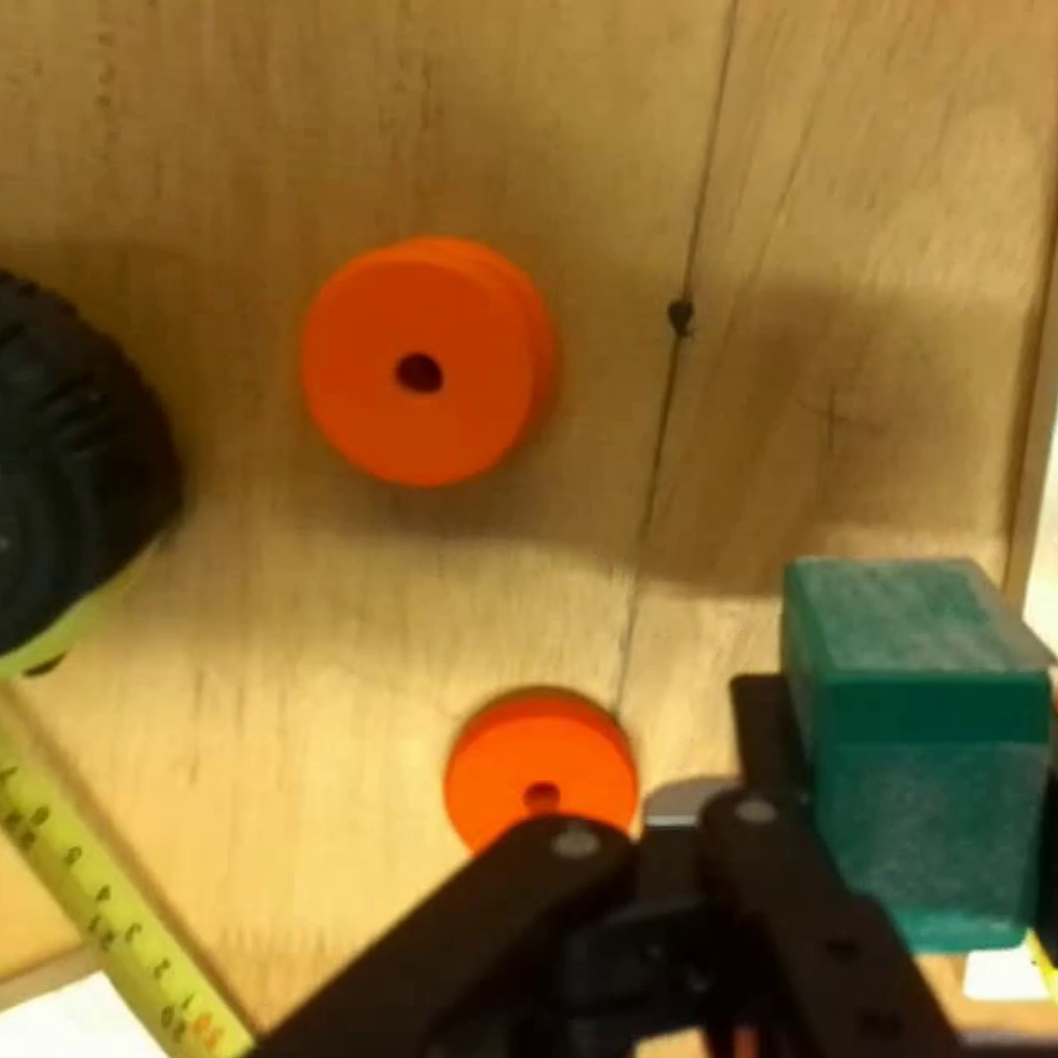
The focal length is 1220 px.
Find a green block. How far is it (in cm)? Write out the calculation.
Location: (925, 810)
Endpoints: (805, 756), (1052, 756)
Apparent size = 1052 - 805 = 247 px
Real size ≈ 2.8 cm
Depth = focal length · real size / apparent size = 1220 · 2.8 / 247 = 13.8 cm
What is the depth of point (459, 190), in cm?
19.8
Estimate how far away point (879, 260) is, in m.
0.209
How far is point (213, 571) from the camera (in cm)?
21.9
